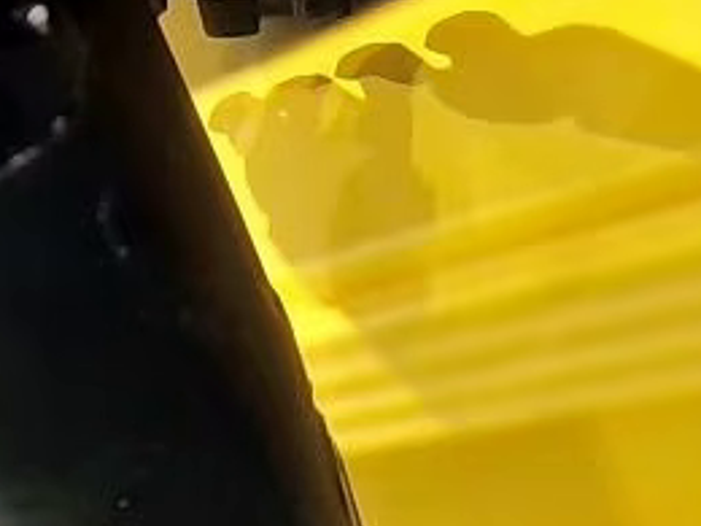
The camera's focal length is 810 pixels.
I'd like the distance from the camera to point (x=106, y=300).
About 2.7in.
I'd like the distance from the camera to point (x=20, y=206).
About 2.4in.
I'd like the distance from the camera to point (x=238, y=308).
About 3.1in.
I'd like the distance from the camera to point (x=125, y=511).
About 3.0in.
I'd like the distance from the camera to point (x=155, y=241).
About 2.7in.
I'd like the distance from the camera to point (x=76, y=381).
About 2.8in.
